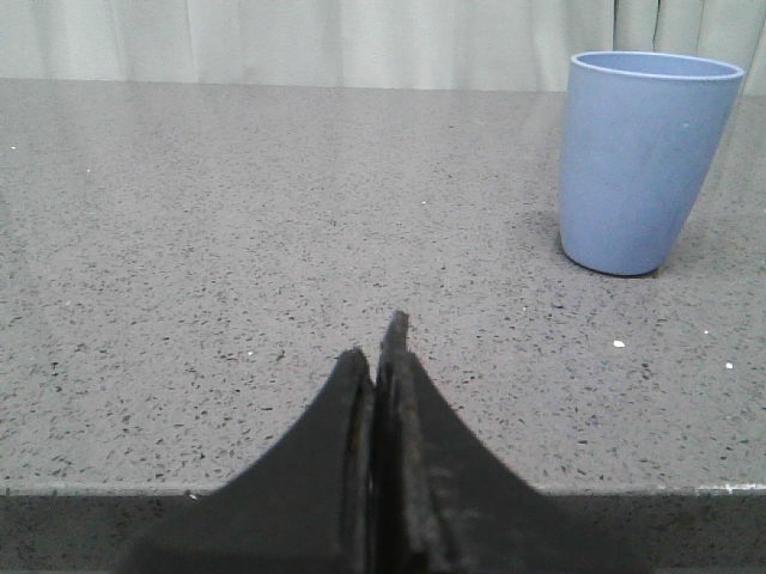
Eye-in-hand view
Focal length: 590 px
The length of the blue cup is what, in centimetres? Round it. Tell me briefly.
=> Approximately 12 cm.
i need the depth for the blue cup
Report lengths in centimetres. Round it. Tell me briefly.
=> Its depth is about 26 cm.
